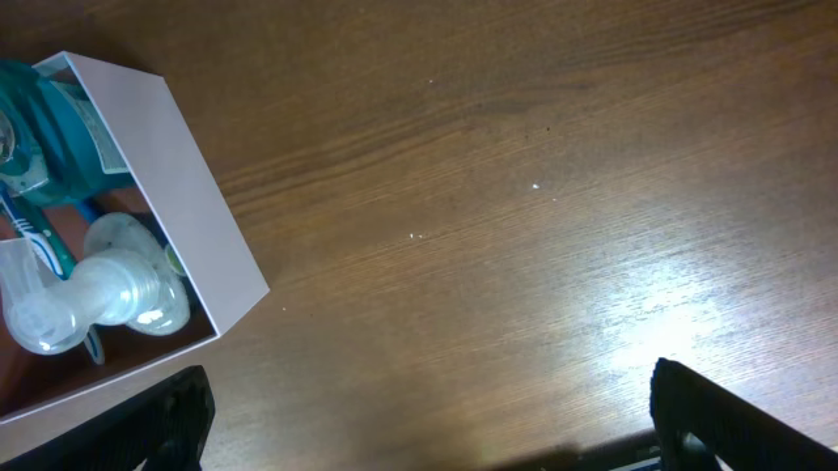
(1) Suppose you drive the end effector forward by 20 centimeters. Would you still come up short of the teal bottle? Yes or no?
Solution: no
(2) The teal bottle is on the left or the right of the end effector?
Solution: left
